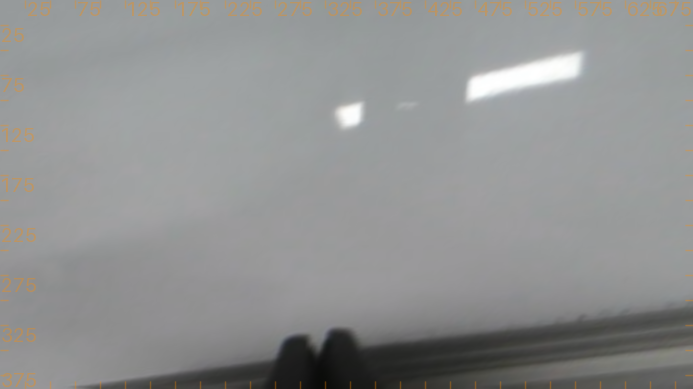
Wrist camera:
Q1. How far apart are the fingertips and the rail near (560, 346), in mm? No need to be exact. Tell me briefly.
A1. I estimate 60 millimetres.

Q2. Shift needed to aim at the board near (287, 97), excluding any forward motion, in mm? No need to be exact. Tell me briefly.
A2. Approximately 8 millimetres to the left and 41 millimetres up.

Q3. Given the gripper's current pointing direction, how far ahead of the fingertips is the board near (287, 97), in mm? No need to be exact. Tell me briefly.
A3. It's 52 millimetres.

